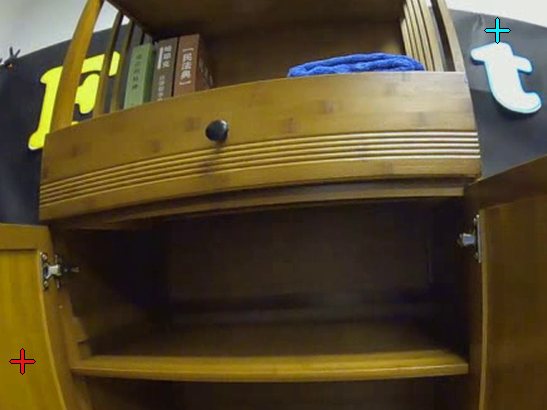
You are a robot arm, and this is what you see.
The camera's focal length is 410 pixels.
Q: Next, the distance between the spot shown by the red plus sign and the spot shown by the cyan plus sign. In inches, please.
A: It's about 19.8 in.
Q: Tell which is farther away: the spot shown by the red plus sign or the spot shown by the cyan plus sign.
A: The spot shown by the cyan plus sign is deeper.
